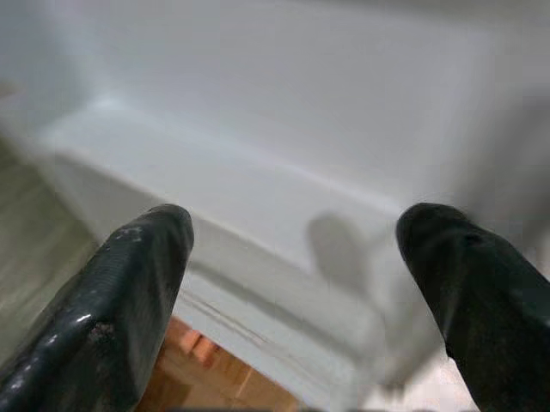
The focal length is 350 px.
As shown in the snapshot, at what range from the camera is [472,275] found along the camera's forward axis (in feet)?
0.230

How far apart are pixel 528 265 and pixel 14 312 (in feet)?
2.119

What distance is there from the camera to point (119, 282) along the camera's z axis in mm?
62

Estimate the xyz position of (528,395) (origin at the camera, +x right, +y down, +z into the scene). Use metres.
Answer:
(0.044, 0.033, 0.061)

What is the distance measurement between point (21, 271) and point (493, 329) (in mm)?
614

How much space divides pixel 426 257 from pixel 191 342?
2.236ft

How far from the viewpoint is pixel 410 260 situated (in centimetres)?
10.0

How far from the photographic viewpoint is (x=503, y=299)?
62mm

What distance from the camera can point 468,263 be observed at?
7.1 cm

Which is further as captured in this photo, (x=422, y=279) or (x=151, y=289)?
(x=422, y=279)

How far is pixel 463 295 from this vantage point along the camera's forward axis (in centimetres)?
7.3

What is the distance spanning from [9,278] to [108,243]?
0.557 metres

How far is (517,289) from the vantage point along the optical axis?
0.203 ft

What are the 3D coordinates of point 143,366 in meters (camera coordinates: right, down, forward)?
(-0.028, 0.032, 0.071)

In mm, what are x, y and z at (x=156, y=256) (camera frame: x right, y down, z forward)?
(-26, 10, 74)

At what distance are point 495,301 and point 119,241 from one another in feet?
0.241

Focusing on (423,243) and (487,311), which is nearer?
(487,311)

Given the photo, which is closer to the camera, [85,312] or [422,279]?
[85,312]

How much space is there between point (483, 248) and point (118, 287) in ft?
0.234

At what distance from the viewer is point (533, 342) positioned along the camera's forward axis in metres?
0.058

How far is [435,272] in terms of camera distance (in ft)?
0.279
